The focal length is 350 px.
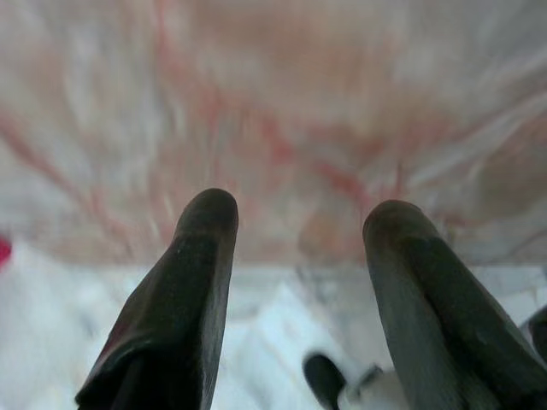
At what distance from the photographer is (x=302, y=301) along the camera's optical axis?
26.40 inches

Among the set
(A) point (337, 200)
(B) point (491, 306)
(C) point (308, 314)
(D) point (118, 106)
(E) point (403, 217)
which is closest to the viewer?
(B) point (491, 306)

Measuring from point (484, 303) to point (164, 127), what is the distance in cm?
22.2

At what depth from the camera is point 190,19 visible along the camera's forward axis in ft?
0.557

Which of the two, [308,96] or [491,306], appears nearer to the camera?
[491,306]

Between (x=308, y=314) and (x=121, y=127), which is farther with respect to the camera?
(x=308, y=314)

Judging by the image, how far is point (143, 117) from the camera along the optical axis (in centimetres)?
22.7

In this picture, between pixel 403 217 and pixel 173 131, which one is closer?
pixel 403 217

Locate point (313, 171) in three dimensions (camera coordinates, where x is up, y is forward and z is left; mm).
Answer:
(30, 297, -33)

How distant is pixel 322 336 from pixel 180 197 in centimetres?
46.3

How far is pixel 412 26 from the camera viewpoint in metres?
0.178

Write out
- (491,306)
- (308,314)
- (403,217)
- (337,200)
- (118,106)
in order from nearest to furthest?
(491,306) < (403,217) < (118,106) < (337,200) < (308,314)

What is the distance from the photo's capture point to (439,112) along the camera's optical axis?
0.239 meters

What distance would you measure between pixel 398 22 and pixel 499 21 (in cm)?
5.4

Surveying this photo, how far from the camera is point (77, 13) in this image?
0.163 metres

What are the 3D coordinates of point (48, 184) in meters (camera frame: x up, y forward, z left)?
(0.018, 0.292, 0.192)

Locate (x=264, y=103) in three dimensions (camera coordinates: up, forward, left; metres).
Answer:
(0.066, 0.224, 0.007)

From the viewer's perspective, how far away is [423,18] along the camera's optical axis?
6.87 inches

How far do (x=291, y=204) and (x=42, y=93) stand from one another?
0.223 metres

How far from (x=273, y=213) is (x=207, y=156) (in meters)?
0.121

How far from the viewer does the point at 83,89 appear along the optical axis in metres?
0.203

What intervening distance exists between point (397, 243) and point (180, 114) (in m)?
0.188

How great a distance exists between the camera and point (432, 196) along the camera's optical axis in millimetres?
357
